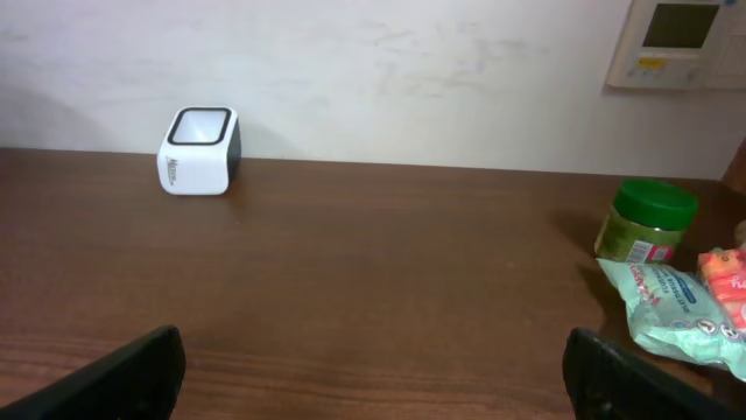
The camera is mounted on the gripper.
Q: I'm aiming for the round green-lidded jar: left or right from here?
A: Right
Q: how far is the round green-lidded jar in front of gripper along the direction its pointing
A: 25 cm
